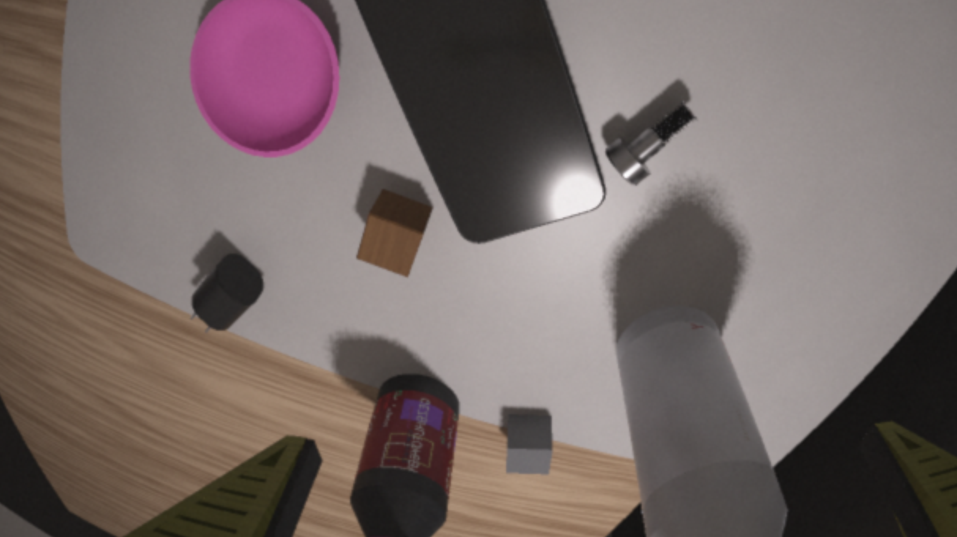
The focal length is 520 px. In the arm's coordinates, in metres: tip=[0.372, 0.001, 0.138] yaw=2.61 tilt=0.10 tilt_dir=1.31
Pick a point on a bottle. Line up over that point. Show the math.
Bottle: at (700, 465)
Going straight down, the gripper lands at: (561, 134)
Gap right in the picture ≈ 0.058 m
Gap up in the picture ≈ -0.110 m
Picture right, in the arm's axes = (cos(yaw), sin(yaw)) = (cos(2.61), sin(2.61)) = (-0.862, 0.507)
Picture up, in the arm's axes = (-sin(yaw), cos(yaw)) = (-0.507, -0.862)
Move = gap right · picture right + gap up · picture up = 0.058 · (-0.862, 0.507) + (-0.110) · (-0.507, -0.862) = (0.006, 0.124) m
New position = tip + move = (0.372, 0.001) + (0.006, 0.124) = (0.378, 0.125) m
Length of the move = √(0.006² + 0.124²) = 0.124 m
Lined up to begin with (within 0.02 m)? 0.124 ≥ 0.02, so no
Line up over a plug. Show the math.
Plug: at (227, 292)
Going straight down, the gripper lands at: (561, 134)
Gap right in the picture ≈ -0.183 m
Gap up in the picture ≈ -0.073 m
Picture right, in the arm's axes = (cos(yaw), sin(yaw)) = (cos(2.61), sin(2.61)) = (-0.862, 0.507)
Picture up, in the arm's axes = (-sin(yaw), cos(yaw)) = (-0.507, -0.862)
Move = gap right · picture right + gap up · picture up = -0.183 · (-0.862, 0.507) + (-0.073) · (-0.507, -0.862) = (0.195, -0.030) m
New position = tip + move = (0.372, 0.001) + (0.195, -0.030) = (0.567, -0.029) m
Length of the move = √(0.195² + (-0.030)²) = 0.197 m
Lined up to begin with (within 0.02 m)? 0.197 ≥ 0.02, so no
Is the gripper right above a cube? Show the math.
Cube: at (393, 232)
Going straight down, the gripper lands at: (561, 134)
Gap right in the picture ≈ -0.079 m
Gap up in the picture ≈ -0.039 m
Picture right, in the arm's axes = (cos(yaw), sin(yaw)) = (cos(2.61), sin(2.61)) = (-0.862, 0.507)
Picture up, in the arm's axes = (-sin(yaw), cos(yaw)) = (-0.507, -0.862)
Move = gap right · picture right + gap up · picture up = -0.079 · (-0.862, 0.507) + (-0.039) · (-0.507, -0.862) = (0.088, -0.006) m
New position = tip + move = (0.372, 0.001) + (0.088, -0.006) = (0.460, -0.005) m
Length of the move = √(0.088² + (-0.006)²) = 0.088 m
Lined up (within 0.02 m)? 0.088 ≥ 0.02, so no
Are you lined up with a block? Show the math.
Block: at (528, 444)
Going straight down, the gripper lands at: (561, 134)
Gap right in the picture ≈ -0.019 m
Gap up in the picture ≈ -0.203 m
Picture right, in the arm's axes = (cos(yaw), sin(yaw)) = (cos(2.61), sin(2.61)) = (-0.862, 0.507)
Picture up, in the arm's axes = (-sin(yaw), cos(yaw)) = (-0.507, -0.862)
Move = gap right · picture right + gap up · picture up = -0.019 · (-0.862, 0.507) + (-0.203) · (-0.507, -0.862) = (0.119, 0.165) m
New position = tip + move = (0.372, 0.001) + (0.119, 0.165) = (0.491, 0.166) m
Length of the move = √(0.119² + 0.165²) = 0.203 m
Lined up (within 0.02 m)? 0.203 ≥ 0.02, so no
